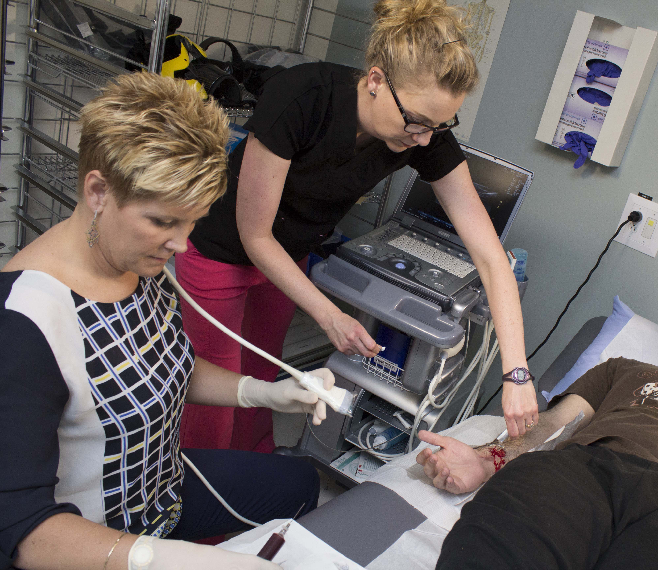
### Quick one: depth of the ultrasound keyboard?
Roughly 2.22 meters from the viewpoint.

### which is deeper the white latex glove at x=189, y=557 or the black scrub sleeve at x=290, y=112
Looks like the black scrub sleeve.

### Q: distance between the spot at x=103, y=377 and the black power cord at x=632, y=220?
It comes to 1.54 meters.

### What's the distance from my viewpoint to the black power cord?
Maybe 2.36 meters.

### What's the extra depth of the spot at x=497, y=203 beyond the spot at x=285, y=145?
By about 0.52 meters.

### Compare the depth of the spot at x=545, y=442 and the spot at x=103, y=377; which is closer to the camera?
The spot at x=103, y=377 is nearer the lens.

